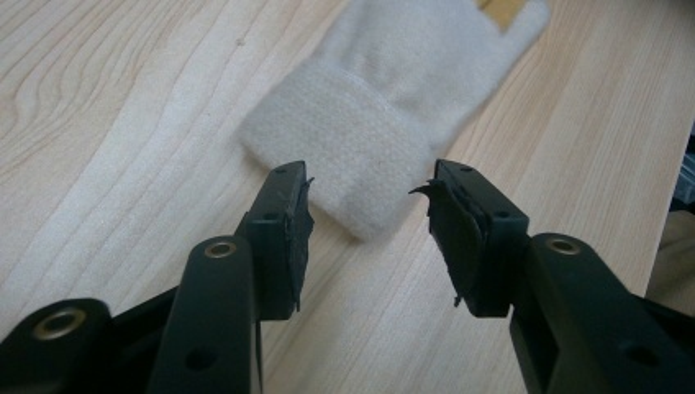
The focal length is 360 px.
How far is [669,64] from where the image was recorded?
0.751 ft

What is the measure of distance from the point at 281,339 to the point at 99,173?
0.098m

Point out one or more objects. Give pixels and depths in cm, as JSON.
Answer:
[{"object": "glove cuff", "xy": [345, 156], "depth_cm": 14.6}]

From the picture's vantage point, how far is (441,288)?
156 millimetres

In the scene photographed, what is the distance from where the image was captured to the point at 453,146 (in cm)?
17.8

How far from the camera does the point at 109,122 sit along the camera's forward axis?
14.8 centimetres

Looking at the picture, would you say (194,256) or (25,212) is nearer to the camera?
(194,256)

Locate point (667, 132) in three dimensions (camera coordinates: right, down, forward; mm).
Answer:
(191, -39, 211)

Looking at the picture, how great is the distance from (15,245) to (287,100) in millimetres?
114

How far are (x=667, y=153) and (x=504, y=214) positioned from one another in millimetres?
201

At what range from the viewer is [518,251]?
0.077 m

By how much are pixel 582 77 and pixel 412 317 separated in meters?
0.176

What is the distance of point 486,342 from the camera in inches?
6.02

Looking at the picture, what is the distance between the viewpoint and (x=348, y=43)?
165 millimetres

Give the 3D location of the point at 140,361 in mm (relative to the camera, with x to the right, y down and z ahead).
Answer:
(-36, 28, 61)

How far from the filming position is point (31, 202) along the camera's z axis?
133 mm

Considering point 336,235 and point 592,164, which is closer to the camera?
point 336,235
